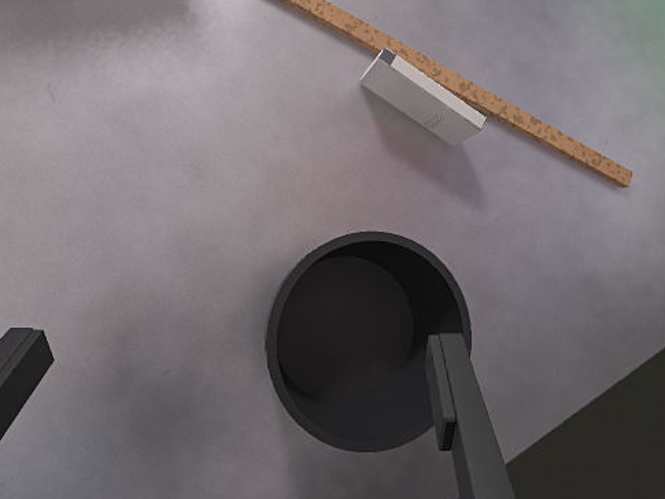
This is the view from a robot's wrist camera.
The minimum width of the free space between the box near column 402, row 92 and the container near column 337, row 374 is 2.4 inches.
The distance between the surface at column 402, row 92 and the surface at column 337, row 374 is 4.7 inches.
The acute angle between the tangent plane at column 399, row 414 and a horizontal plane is 84°.
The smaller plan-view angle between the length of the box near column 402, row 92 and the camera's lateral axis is 30°.
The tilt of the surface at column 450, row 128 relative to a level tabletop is 90°.
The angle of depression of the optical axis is 76°.
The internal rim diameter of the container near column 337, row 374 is 2.6 inches.
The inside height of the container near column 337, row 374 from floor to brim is 1.4 inches.
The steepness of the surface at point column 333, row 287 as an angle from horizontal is 0°.
